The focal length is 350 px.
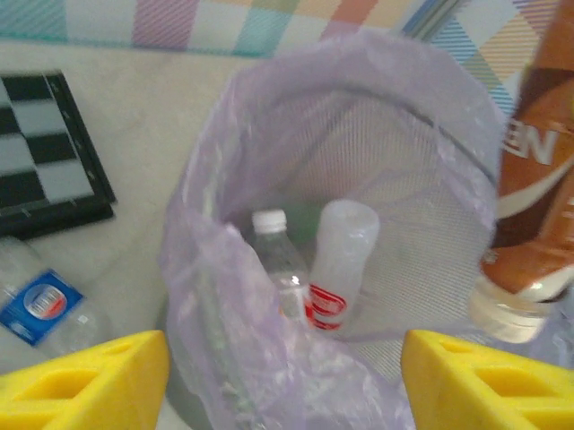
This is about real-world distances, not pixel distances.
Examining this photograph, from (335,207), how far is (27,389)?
280mm

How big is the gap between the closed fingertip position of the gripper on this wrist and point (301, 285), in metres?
0.245

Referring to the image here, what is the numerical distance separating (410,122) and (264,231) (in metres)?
0.161

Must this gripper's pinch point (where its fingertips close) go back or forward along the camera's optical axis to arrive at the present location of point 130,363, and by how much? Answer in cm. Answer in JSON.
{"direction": "back", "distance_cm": 2.1}

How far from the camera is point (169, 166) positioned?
464mm

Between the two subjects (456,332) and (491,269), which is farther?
(456,332)

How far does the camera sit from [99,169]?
0.376 meters

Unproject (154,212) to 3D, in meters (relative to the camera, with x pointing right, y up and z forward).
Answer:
(-0.155, 0.004, 0.429)

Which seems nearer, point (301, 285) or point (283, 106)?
point (283, 106)

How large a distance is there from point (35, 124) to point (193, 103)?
21.8 centimetres

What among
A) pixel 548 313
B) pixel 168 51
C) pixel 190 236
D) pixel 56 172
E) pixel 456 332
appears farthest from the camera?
pixel 168 51

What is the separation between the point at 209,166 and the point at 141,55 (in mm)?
489

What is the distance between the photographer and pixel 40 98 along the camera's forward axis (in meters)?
0.382

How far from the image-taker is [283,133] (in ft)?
0.737

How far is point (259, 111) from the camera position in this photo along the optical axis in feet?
0.575

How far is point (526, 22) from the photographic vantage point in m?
0.644

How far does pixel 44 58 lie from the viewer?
17.74 inches

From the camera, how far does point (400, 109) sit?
0.235 m

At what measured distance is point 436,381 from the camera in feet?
0.242

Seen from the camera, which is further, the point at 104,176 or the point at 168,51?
the point at 168,51

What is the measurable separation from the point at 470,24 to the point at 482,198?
651 millimetres

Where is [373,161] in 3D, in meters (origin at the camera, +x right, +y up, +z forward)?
(0.072, 0.043, 0.277)

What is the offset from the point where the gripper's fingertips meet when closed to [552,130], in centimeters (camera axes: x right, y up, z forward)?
(10.1, 6.8, 3.9)

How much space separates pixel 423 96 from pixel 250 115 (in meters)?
0.125

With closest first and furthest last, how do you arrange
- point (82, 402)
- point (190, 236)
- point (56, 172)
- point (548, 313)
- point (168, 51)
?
point (82, 402)
point (190, 236)
point (548, 313)
point (56, 172)
point (168, 51)

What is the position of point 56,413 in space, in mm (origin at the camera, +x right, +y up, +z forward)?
(-36, -32, 56)

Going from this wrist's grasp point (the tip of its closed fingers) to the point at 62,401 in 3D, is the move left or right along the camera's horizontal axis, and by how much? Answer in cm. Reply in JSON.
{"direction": "left", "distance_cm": 3.8}
